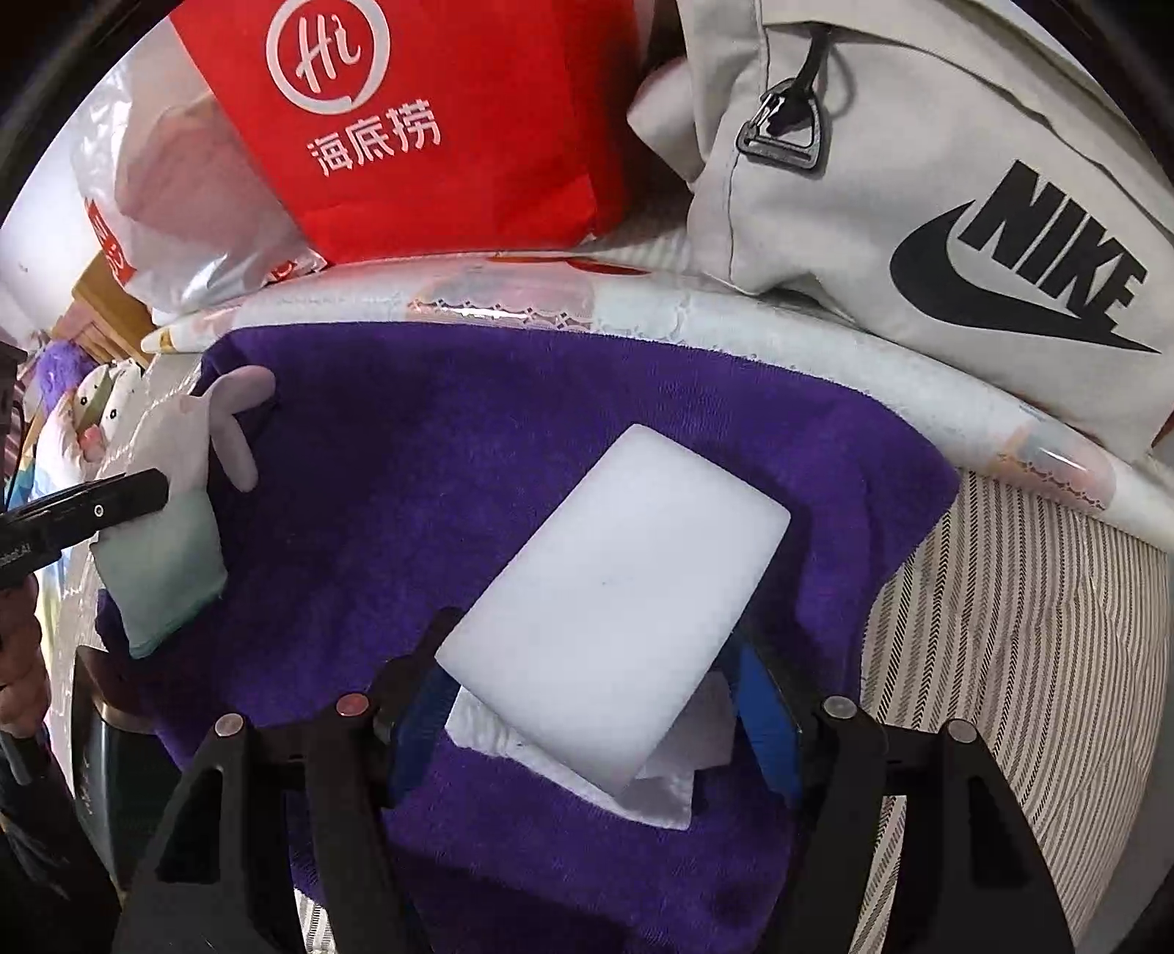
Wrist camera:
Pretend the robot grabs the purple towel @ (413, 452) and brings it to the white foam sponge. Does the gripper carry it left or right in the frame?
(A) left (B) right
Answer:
B
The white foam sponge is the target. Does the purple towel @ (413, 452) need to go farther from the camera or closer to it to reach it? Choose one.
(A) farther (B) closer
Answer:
B
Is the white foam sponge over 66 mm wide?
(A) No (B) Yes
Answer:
A
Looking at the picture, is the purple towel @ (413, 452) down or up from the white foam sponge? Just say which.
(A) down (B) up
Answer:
B
